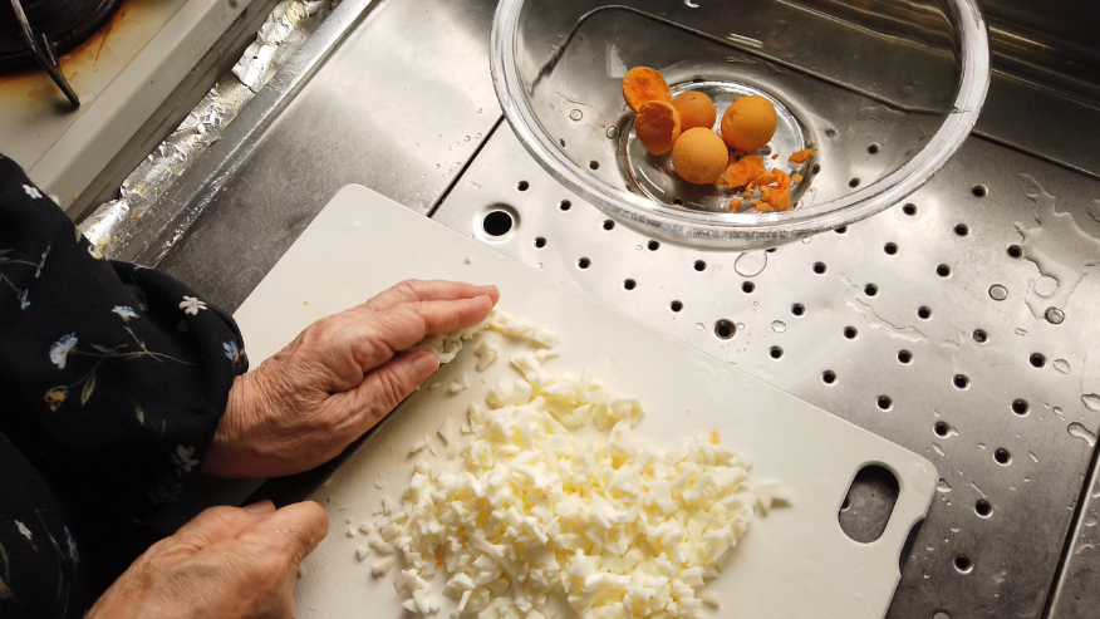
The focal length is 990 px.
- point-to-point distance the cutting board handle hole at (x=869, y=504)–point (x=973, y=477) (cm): 6
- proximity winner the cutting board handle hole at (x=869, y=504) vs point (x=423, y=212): cutting board handle hole at (x=869, y=504)
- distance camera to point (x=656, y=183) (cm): 67
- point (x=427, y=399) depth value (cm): 64
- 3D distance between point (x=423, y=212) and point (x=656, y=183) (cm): 16
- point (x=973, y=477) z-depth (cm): 60
